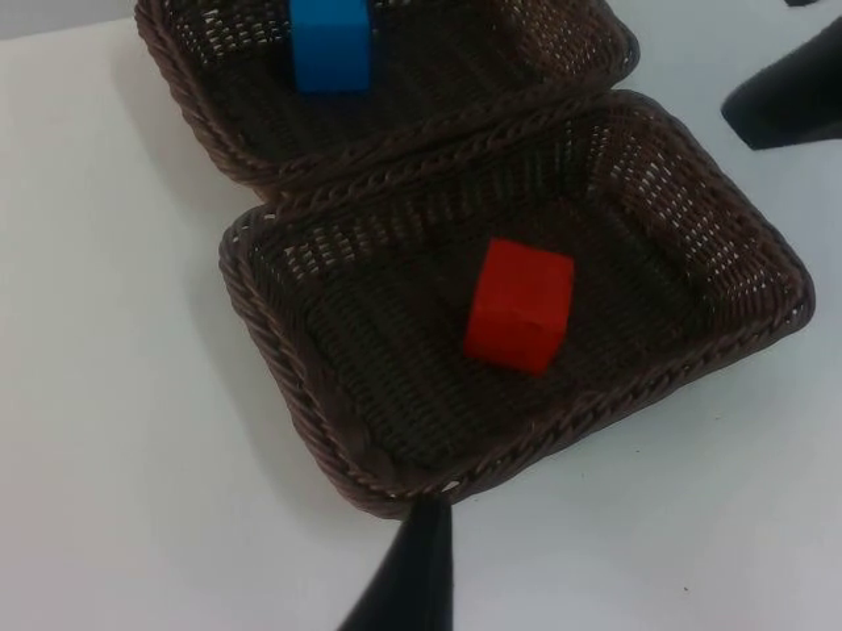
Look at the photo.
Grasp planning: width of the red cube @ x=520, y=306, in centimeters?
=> 5.0 centimeters
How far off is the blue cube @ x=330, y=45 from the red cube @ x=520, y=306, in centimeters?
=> 23.0 centimeters
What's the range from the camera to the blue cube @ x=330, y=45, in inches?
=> 20.7 inches
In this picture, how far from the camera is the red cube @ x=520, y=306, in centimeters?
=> 42.2 centimeters
